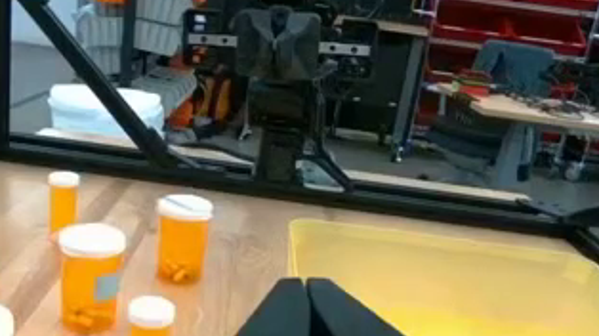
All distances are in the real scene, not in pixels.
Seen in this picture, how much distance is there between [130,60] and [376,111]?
2242 mm

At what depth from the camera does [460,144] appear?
3391mm

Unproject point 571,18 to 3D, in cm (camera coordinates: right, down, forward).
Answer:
(176.9, -97.7, 427.2)

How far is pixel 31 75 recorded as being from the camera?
12.634ft

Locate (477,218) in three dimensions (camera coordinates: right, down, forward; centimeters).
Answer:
(21.6, 6.3, 77.9)

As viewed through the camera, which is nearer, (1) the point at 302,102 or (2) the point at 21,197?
(2) the point at 21,197

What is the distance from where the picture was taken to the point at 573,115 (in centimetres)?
259.3

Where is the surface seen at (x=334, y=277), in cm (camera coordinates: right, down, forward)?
(2.8, 9.3, 52.1)

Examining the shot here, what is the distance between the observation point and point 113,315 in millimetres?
428

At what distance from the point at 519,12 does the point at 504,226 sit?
12.653 feet

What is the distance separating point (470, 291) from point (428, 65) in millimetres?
3995

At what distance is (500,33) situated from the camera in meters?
4.307

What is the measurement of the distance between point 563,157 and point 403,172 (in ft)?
5.306

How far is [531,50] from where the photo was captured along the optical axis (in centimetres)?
306.7

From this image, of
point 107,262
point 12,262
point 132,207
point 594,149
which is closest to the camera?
point 107,262

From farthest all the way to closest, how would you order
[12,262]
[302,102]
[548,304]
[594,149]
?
[594,149] → [302,102] → [548,304] → [12,262]

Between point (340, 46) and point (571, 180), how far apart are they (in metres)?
4.327

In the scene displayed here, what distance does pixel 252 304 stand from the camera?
0.496m

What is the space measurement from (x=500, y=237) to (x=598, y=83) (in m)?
2.432

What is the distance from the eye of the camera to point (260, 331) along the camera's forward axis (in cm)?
8.1

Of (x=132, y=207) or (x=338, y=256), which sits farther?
(x=132, y=207)

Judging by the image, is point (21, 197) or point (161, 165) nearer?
point (21, 197)

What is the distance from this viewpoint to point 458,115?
341.8 cm
